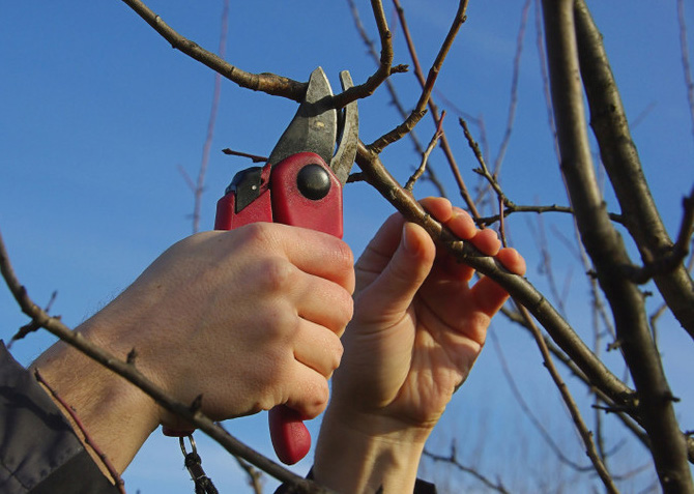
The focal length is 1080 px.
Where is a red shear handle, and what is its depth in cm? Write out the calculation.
Pixel: (298, 208)
Edge pixels: (286, 463), (292, 155)
Size in pixels = sqrt((292 - 286)^2 + (463 - 155)^2) = 308 px
Real size ≈ 15.6 cm
Depth = focal length * real size / size in pixels = 1080 * 15.6 / 308 = 54.7 cm
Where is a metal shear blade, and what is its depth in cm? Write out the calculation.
Pixel: (321, 127)
Edge pixels: (318, 154), (322, 69)
Size in pixels = sqrt((322 - 318)^2 + (154 - 69)^2) = 85 px
Real size ≈ 4.5 cm
Depth = focal length * real size / size in pixels = 1080 * 4.5 / 85 = 57.2 cm
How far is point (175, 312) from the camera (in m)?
0.46
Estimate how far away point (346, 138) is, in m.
0.57
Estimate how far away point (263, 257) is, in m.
0.47
